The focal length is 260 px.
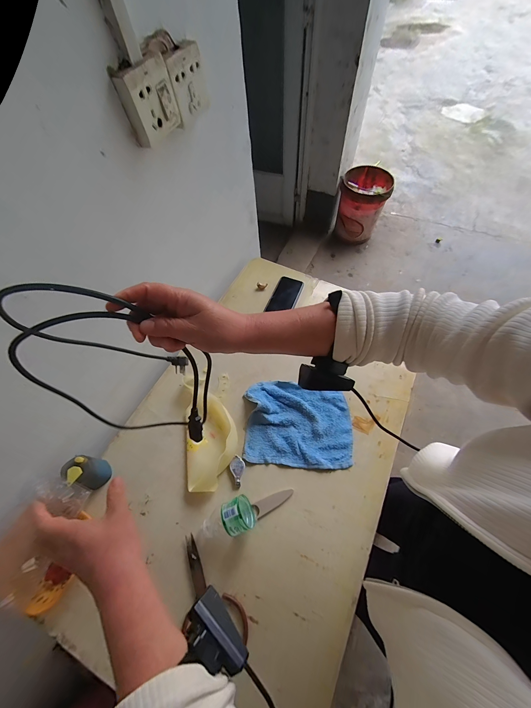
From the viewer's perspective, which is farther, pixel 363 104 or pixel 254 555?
pixel 363 104

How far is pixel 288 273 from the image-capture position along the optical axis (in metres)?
0.871

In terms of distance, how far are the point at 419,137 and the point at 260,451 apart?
2543 millimetres

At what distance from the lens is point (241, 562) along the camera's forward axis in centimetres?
51.2

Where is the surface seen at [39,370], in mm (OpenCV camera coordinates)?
(-390, 28, 455)

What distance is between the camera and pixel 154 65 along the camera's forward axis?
0.387 metres

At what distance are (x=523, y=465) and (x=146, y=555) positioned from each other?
626 millimetres

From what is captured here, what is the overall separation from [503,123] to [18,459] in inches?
120.02

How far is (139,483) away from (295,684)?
44.6 cm

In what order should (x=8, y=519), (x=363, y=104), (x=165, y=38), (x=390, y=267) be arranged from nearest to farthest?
(x=165, y=38) < (x=8, y=519) < (x=363, y=104) < (x=390, y=267)

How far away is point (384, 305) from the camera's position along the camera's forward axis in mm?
317

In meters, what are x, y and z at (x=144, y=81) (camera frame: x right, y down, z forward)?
(-0.177, -0.398, 0.385)

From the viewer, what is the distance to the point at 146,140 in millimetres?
429

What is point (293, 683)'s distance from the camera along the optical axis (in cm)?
43.9

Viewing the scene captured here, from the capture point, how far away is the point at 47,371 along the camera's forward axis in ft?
1.517

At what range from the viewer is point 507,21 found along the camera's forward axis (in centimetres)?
147.4

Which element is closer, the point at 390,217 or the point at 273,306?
the point at 273,306

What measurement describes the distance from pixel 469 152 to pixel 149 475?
2723 mm

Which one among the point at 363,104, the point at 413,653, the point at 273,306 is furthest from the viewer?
the point at 363,104

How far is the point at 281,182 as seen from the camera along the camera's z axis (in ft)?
5.411

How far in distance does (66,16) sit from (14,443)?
64.6 cm

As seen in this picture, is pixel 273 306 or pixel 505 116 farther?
pixel 505 116

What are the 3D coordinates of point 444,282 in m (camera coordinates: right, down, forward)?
(1.166, -0.466, 1.716)
